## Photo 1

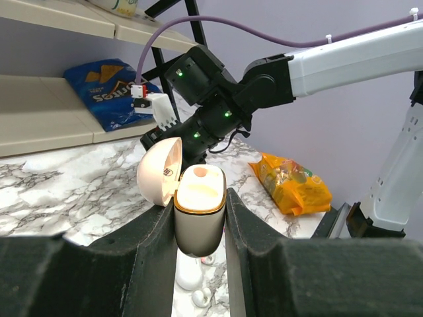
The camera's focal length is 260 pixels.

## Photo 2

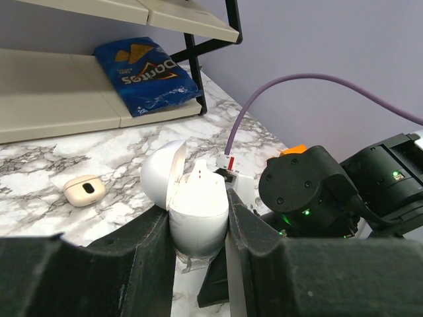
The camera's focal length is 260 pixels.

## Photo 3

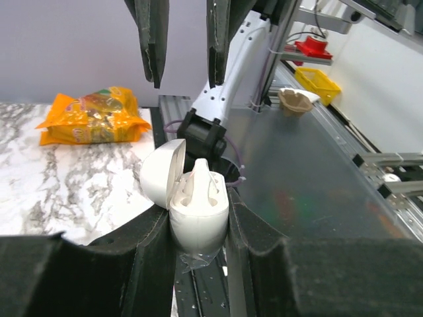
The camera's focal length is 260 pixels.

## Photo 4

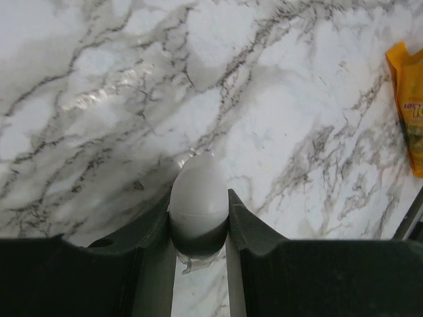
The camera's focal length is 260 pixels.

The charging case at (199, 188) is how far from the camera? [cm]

9.9

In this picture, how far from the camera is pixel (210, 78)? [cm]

17.8

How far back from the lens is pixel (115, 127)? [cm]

14.5

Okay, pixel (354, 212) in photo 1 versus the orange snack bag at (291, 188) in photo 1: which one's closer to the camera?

pixel (354, 212) in photo 1

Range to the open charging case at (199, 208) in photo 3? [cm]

9.8

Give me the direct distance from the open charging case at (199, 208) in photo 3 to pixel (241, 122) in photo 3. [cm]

67.2

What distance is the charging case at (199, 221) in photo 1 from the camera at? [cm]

9.6

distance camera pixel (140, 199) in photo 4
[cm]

15.5

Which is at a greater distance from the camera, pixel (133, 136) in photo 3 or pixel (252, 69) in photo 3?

pixel (252, 69) in photo 3

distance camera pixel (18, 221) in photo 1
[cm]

33.4

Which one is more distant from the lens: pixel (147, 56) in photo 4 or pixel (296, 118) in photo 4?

pixel (296, 118) in photo 4

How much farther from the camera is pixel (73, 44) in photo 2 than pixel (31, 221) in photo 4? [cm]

48.2

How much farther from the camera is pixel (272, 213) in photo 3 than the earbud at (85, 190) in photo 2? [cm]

16.0

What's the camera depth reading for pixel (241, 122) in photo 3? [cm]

75.1

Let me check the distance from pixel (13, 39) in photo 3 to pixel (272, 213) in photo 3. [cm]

66.5

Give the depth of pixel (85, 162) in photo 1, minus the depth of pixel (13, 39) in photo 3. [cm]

-8.0

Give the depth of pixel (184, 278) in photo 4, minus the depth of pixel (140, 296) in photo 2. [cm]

11.0

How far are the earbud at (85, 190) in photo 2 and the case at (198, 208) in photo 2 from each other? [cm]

32.3

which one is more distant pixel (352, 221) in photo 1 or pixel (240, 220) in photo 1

pixel (352, 221) in photo 1

